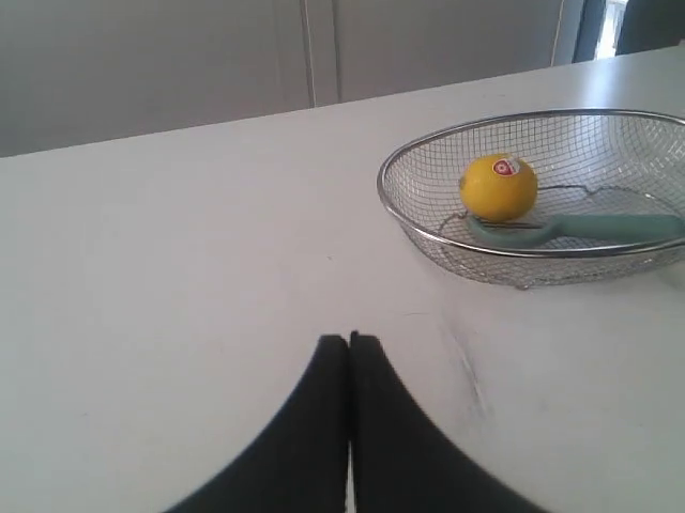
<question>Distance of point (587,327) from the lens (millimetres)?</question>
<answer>354 millimetres</answer>
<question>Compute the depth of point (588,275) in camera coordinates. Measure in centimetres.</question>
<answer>38.6 centimetres</answer>
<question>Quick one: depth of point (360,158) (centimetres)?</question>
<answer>60.7 centimetres</answer>
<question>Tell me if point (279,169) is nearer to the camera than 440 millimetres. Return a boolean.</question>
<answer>false</answer>
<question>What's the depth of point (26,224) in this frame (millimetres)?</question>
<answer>523 millimetres</answer>
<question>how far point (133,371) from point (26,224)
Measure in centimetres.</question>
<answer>26.6 centimetres</answer>
